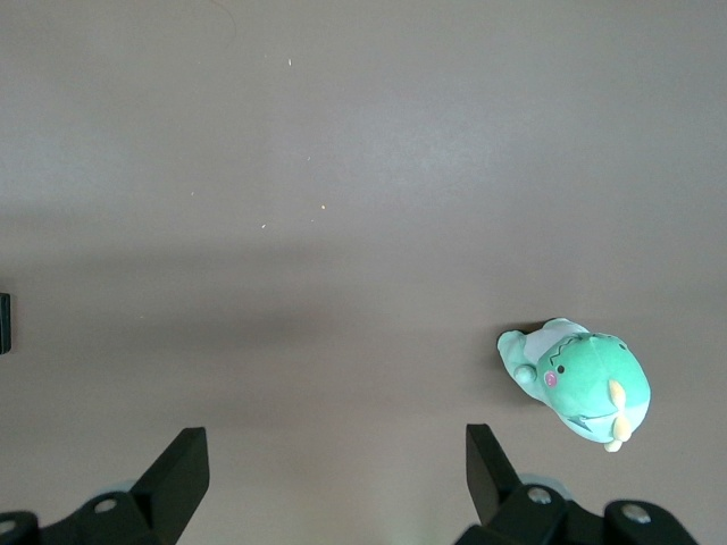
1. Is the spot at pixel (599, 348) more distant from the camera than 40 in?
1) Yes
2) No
2)
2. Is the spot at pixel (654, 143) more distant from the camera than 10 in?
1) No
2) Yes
2)
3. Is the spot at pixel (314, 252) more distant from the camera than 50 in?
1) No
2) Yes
1)
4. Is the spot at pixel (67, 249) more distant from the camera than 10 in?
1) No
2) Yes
2)
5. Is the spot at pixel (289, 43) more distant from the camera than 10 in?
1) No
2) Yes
2)
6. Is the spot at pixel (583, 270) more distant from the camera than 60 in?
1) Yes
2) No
2)
